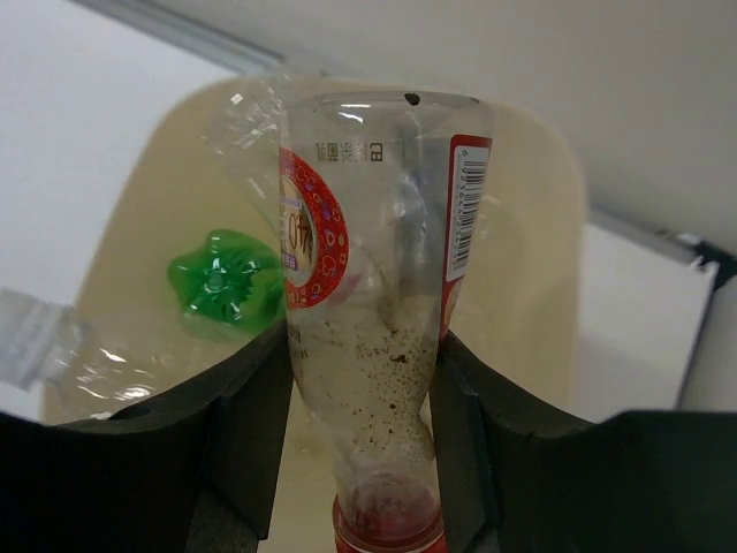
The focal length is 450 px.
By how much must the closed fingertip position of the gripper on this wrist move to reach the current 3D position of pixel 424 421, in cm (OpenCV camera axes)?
(1.9, 2.3, -1.9)

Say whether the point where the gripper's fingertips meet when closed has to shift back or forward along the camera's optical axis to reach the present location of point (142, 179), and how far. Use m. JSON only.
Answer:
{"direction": "forward", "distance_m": 0.056}

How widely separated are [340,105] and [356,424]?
0.08 meters

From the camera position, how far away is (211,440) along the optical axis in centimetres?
7.4

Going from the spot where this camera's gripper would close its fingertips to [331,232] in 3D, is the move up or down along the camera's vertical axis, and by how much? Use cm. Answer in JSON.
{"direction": "up", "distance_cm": 2.9}

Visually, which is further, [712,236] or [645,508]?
[712,236]

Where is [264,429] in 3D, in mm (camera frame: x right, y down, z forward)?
(-27, 37, 106)

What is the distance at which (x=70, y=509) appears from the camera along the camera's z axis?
4.6 centimetres

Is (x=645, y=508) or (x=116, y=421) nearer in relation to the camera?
(x=645, y=508)

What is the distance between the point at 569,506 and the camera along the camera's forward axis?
47mm

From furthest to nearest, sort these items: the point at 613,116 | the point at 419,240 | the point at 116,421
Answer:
the point at 613,116 > the point at 419,240 > the point at 116,421

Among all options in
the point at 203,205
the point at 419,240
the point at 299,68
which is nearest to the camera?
the point at 419,240

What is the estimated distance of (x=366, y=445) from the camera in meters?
0.13

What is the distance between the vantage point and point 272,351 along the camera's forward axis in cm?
11.5

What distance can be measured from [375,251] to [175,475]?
64 millimetres

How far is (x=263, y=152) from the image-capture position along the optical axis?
0.24 m

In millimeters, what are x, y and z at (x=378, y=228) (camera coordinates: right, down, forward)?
(0, -11, 107)

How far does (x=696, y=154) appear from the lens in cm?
39.9

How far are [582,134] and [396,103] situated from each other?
0.41m

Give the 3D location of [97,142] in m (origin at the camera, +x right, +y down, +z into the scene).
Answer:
(-0.343, -0.160, 0.545)

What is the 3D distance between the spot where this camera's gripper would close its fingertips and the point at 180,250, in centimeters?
12.6

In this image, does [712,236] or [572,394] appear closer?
[572,394]

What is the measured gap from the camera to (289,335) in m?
0.12

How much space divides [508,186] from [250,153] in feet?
0.48

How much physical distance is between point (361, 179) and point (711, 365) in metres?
0.48

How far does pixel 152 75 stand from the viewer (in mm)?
583
